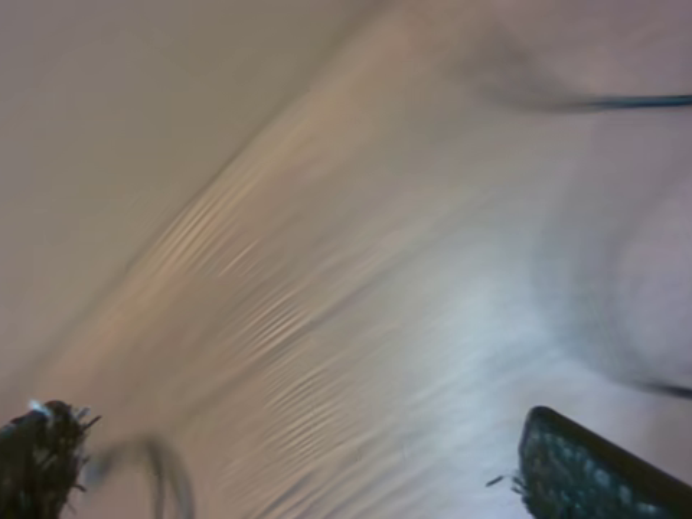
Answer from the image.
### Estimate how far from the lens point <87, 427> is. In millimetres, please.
approx. 432 millimetres

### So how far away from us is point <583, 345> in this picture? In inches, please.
approx. 10.0 inches

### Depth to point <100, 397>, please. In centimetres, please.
approx. 43.2 centimetres

